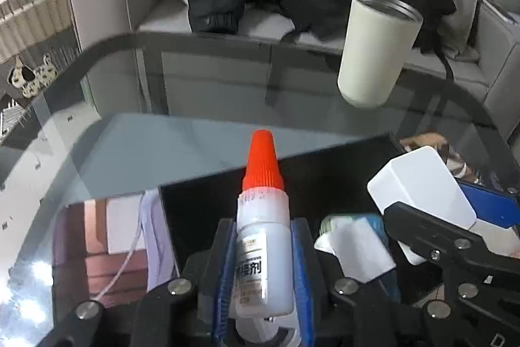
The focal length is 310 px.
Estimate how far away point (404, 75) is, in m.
0.45
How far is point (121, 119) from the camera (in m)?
0.33
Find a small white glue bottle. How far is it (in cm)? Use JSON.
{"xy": [264, 254], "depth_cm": 10.6}
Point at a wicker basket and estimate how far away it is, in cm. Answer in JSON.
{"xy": [26, 43], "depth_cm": 71.1}
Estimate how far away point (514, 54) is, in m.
0.59
